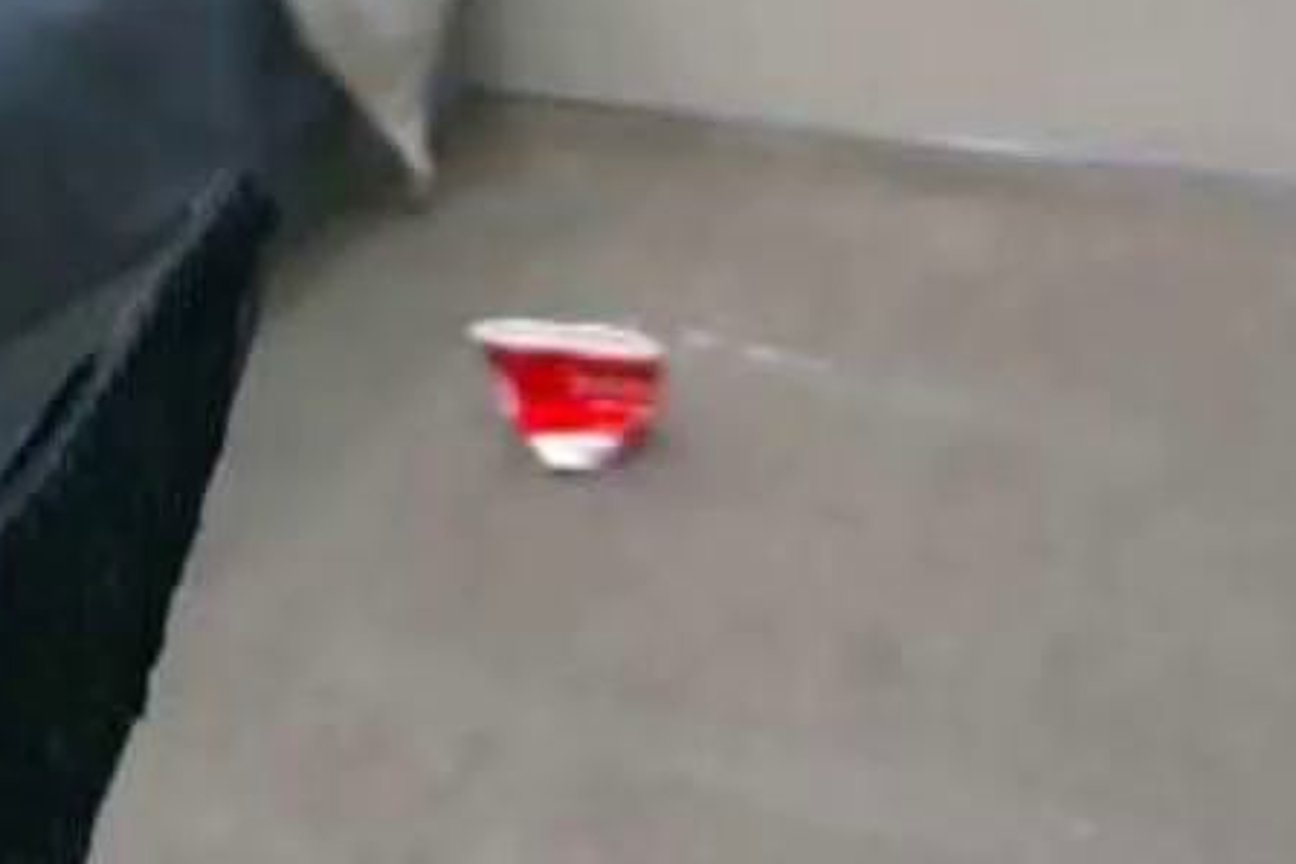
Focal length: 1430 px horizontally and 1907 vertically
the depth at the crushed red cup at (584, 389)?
111.4 cm.
